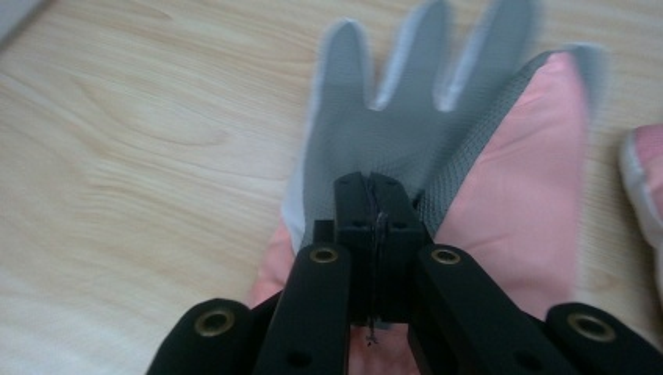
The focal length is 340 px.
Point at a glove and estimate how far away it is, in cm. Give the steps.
Pixel: (501, 158)
Edge pixels: (307, 142), (580, 177)
Apparent size = √((580 − 307)² + (177 − 142)²) = 275 px
Physical size ≈ 11.4 cm
Distance from the camera = focal length × physical size ÷ apparent size = 340 × 11.4 ÷ 275 = 14.1 cm
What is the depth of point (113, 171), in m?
0.162
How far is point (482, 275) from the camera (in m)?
0.066
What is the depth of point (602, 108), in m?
0.161
